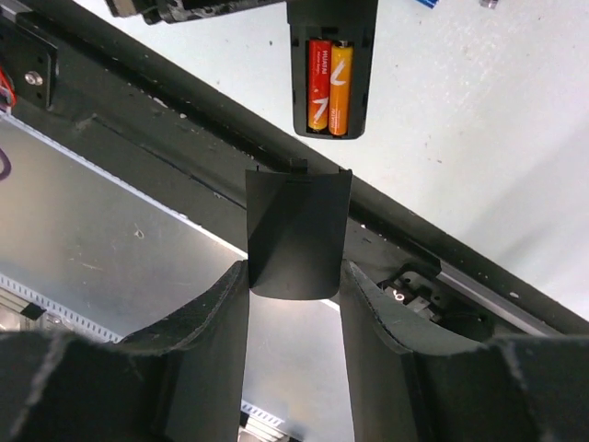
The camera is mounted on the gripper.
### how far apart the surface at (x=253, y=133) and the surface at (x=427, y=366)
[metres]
0.329

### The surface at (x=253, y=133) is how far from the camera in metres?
0.351

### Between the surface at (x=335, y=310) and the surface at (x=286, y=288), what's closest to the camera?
surface at (x=286, y=288)

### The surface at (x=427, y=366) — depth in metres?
0.046

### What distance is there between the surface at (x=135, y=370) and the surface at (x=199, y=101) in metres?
0.338

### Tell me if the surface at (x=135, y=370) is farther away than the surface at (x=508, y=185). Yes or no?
no

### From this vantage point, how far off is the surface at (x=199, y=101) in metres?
0.346

